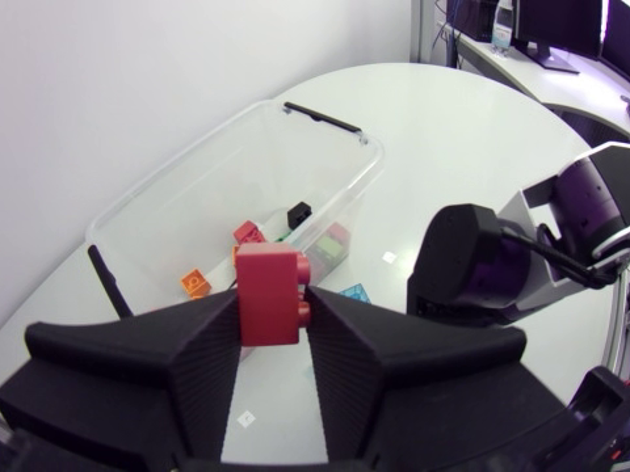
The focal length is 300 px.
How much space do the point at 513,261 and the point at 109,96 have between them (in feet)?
1.94

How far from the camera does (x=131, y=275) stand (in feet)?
0.89

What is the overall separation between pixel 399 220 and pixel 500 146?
334 mm

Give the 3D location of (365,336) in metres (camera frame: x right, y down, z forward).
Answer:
(0.010, 0.020, 0.056)

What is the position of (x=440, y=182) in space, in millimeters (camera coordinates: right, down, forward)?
(222, -88, 484)

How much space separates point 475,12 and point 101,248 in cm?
139.1

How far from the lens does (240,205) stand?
401 millimetres

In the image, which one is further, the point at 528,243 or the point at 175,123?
the point at 175,123

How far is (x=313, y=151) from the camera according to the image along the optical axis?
1.163 ft

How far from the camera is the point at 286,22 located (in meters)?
0.60

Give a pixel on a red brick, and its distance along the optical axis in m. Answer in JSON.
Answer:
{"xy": [271, 296], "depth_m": 0.095}

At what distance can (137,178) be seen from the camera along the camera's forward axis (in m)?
0.52

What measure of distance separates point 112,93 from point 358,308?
547 millimetres

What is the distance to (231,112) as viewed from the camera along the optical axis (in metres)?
0.63

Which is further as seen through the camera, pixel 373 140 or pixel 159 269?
pixel 159 269

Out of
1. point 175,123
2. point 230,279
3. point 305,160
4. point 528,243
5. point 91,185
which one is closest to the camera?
point 528,243

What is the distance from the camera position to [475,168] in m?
0.50

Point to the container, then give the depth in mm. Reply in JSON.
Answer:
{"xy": [183, 177], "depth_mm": 313}

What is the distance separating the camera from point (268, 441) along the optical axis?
280 mm
